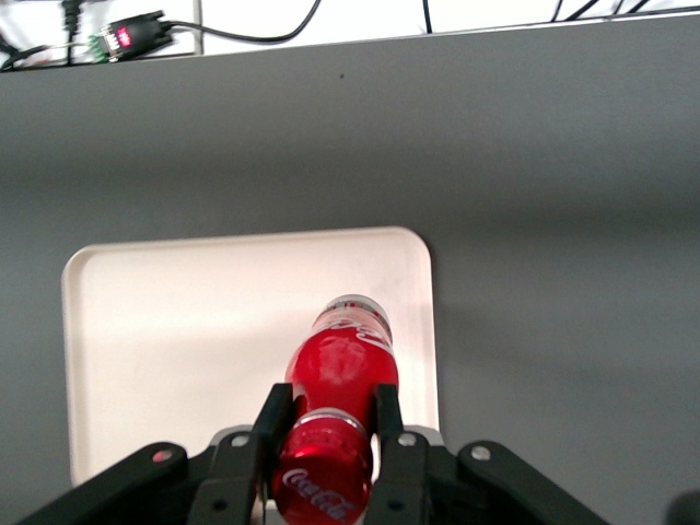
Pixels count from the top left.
Query: Where along the depth axis is the point at (653, 313), counting from the camera?
(A) 75 centimetres
(B) 38 centimetres
(C) 27 centimetres
(D) 53 centimetres
Result: B
Query: Of the point at (671, 116) and the point at (106, 493), which has the smaller depth?
(A) the point at (671, 116)
(B) the point at (106, 493)
Result: B
Query: How far apart are the point at (131, 328) and the point at (242, 194) in real space, point to point?
(A) 18 centimetres
(B) 27 centimetres
Result: A
Query: From this vantage point, how far off is the point at (131, 328)?
(A) 79 centimetres
(B) 42 centimetres
Result: B
Query: How far back from the lens is the point at (27, 201)?
(A) 43 centimetres
(B) 94 centimetres
Result: A
Query: Taking depth into account, what's the distance between the point at (671, 116) and the point at (106, 493)?
(A) 48 centimetres
(B) 22 centimetres
Result: A
